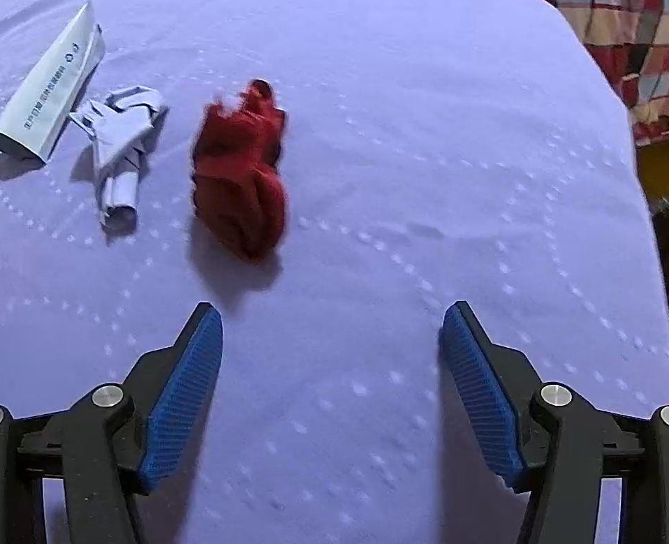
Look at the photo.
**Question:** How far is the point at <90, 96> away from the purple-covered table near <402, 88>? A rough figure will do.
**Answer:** 16 cm

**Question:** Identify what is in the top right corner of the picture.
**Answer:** It is a piece of plaid fabric.

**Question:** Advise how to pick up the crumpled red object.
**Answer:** Close the jaws gently around its sides from above, then lift it straight up off the cloth.

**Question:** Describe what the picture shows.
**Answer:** Two blue-padded gripper fingers reach over a lavender cloth with white dotted patterns, on which lie a crumpled red object, a twisted pale wad and a whitish packet with printed text.

